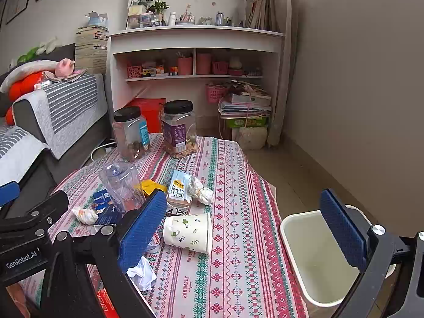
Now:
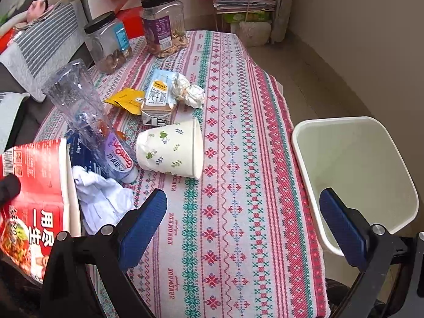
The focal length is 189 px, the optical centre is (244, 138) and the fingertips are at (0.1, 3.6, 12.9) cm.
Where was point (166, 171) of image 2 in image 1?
[186, 247]
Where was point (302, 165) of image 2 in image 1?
[287, 247]
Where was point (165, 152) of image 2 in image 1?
[187, 233]
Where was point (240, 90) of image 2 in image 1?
[241, 193]
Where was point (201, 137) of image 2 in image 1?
[211, 227]
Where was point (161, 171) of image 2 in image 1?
[181, 246]
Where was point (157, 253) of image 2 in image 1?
[173, 303]
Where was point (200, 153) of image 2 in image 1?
[210, 237]
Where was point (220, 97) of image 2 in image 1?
[225, 198]
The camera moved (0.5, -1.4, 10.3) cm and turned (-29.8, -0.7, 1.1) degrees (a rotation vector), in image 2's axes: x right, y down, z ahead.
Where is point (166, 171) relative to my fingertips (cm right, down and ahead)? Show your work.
In image 1: (186, 247)
Lens distortion: too large to triangulate
Estimated depth: about 21.3 cm
Right of the camera: about -9.4 cm
Down from the camera: about 4.0 cm
Offset = (right, down, depth) - fingertips = (-9.4, 4.0, 21.3) - (0.1, 3.6, 12.9) = (-9.5, 0.4, 8.4) cm
Is that point where the fingertips would close? no
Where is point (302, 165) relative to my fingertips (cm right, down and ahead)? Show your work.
In image 1: (287, 247)
Lens distortion: too large to triangulate
Estimated depth: about 25.2 cm
Right of the camera: about 8.1 cm
Down from the camera: about 3.8 cm
Offset = (right, down, depth) - fingertips = (8.1, 3.8, 25.2) - (0.1, 3.6, 12.9) = (8.0, 0.2, 12.3) cm
Is that point where the fingertips would close? no
